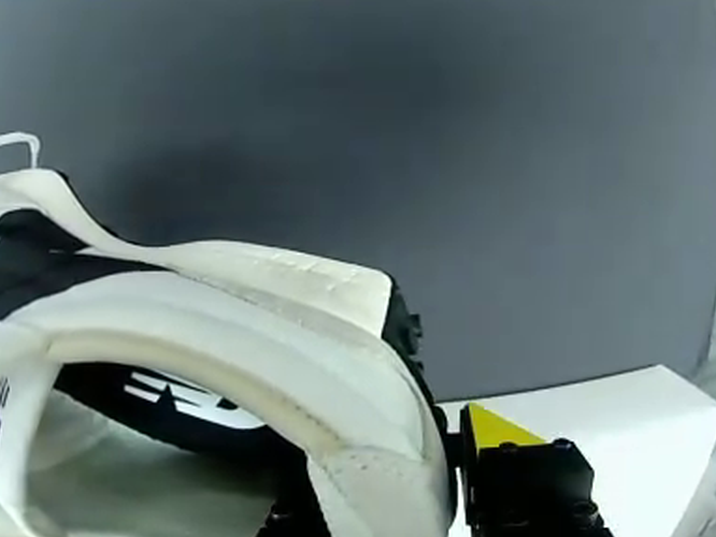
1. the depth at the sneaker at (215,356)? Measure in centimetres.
7.2 centimetres.
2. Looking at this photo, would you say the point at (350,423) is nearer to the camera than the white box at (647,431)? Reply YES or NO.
YES.
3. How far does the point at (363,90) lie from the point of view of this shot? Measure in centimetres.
36.0 centimetres.
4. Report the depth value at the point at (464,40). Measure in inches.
13.6 inches.
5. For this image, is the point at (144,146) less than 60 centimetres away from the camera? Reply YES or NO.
YES.
